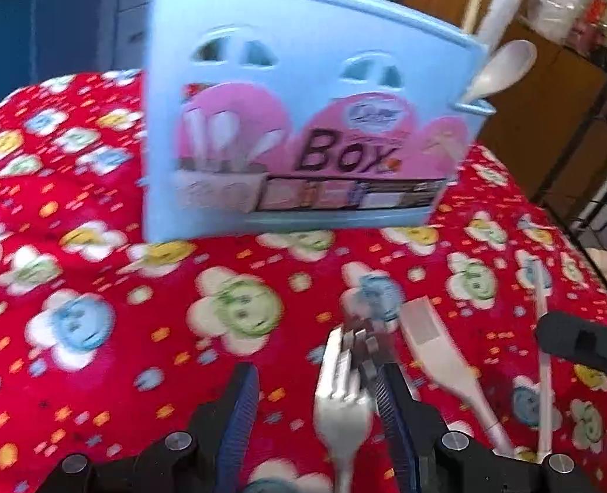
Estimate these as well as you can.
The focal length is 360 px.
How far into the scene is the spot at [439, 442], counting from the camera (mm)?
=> The spot at [439, 442] lies at roughly 70 millimetres from the camera.
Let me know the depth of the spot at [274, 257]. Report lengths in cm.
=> The spot at [274, 257] lies at roughly 17.6 centimetres from the camera.
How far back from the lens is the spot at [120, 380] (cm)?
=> The z-distance from the camera to the spot at [120, 380] is 12.3 centimetres.
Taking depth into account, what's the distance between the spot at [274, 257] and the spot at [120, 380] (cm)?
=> Measured in 3D, the distance from the spot at [274, 257] to the spot at [120, 380] is 9.2 centimetres.
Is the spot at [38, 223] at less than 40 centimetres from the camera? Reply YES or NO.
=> YES
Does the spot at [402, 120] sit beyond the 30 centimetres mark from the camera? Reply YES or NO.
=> NO
